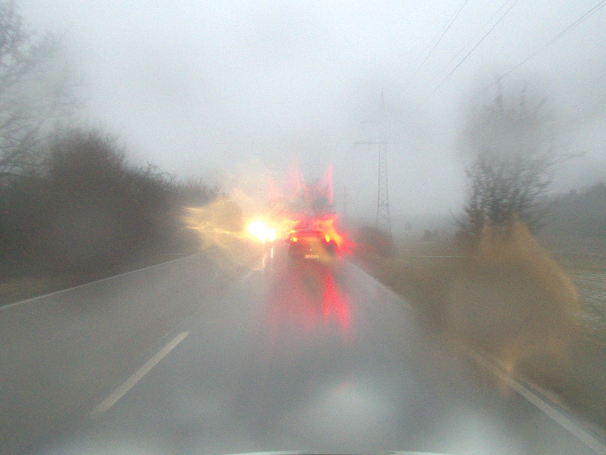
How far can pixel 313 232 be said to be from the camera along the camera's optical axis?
69.1 ft

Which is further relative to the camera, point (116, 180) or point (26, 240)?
point (116, 180)

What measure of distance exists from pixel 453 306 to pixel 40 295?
874 centimetres

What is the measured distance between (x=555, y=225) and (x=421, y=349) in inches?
430

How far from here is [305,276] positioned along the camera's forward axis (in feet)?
67.9

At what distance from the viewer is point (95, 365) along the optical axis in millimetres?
6795

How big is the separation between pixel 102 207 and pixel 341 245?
681 inches

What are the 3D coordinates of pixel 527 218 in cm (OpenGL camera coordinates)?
(663, 23, -1798)

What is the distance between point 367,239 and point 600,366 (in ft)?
136

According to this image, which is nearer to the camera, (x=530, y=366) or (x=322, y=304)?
(x=530, y=366)

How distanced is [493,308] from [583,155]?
463 inches

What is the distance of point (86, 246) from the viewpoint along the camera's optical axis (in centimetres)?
2827

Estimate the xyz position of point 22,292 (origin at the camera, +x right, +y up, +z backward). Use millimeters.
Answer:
(-6223, -1376, -13712)

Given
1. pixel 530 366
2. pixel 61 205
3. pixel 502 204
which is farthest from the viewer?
pixel 61 205

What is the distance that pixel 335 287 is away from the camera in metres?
20.6

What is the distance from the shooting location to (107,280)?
17.3 m

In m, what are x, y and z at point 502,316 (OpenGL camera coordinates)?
(3.09, -1.30, -9.41)

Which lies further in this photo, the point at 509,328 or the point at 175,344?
the point at 509,328

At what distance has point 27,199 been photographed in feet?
79.8

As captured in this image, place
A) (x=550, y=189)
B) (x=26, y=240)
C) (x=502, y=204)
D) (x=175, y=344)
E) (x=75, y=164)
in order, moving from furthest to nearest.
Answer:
(x=75, y=164) → (x=26, y=240) → (x=502, y=204) → (x=550, y=189) → (x=175, y=344)

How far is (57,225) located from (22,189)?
112 inches

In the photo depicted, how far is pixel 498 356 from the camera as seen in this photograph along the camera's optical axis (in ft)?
24.3

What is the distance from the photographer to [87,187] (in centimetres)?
3050
